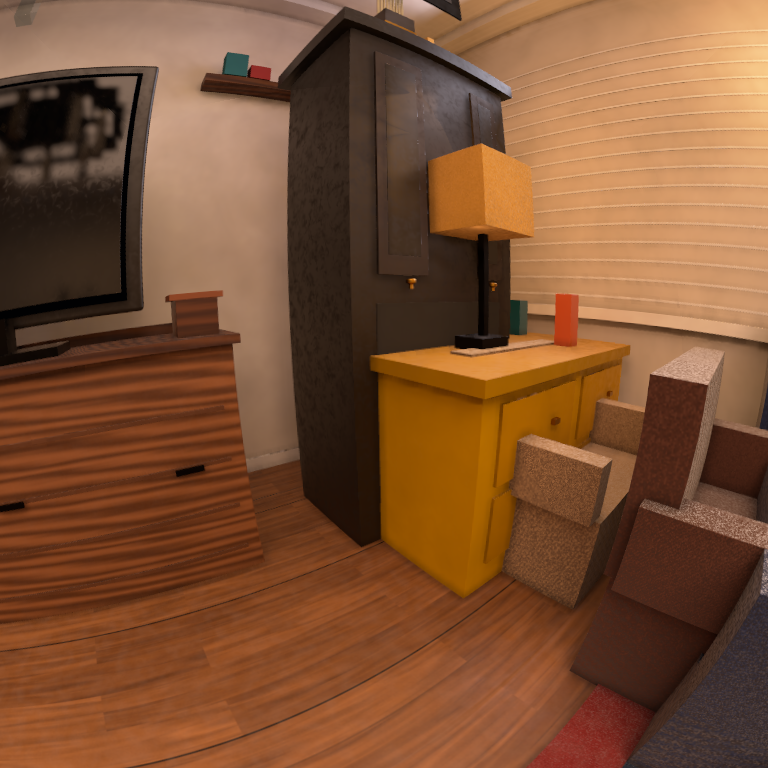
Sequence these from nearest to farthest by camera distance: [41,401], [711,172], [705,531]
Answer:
1. [705,531]
2. [41,401]
3. [711,172]

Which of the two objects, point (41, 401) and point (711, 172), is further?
point (711, 172)

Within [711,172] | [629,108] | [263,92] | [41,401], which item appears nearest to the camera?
[41,401]

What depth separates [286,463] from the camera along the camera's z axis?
223.9cm

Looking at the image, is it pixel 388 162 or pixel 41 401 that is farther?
pixel 388 162

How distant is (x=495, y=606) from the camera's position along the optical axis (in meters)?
1.083

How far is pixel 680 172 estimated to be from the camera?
126.9 cm

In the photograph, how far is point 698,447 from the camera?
0.576m

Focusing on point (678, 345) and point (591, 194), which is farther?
point (591, 194)

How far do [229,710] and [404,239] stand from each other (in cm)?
156.2

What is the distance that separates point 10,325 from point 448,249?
1.639 meters

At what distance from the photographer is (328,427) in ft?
4.909

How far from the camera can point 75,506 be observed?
2.877 ft

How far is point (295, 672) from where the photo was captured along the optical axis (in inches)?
32.91

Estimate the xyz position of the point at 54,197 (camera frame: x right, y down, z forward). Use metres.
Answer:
(-1.083, -0.613, 0.810)

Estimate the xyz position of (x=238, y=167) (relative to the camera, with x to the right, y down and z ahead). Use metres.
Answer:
(-0.796, -1.184, 1.748)

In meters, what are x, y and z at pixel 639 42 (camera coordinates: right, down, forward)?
(1.404, -1.877, 1.136)

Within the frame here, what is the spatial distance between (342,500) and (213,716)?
979 millimetres

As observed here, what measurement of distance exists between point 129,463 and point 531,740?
1360 mm

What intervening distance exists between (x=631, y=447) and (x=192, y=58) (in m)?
2.978

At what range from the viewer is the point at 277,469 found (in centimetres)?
215.5

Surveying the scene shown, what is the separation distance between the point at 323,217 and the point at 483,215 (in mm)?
573

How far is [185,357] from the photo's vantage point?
3.452 feet
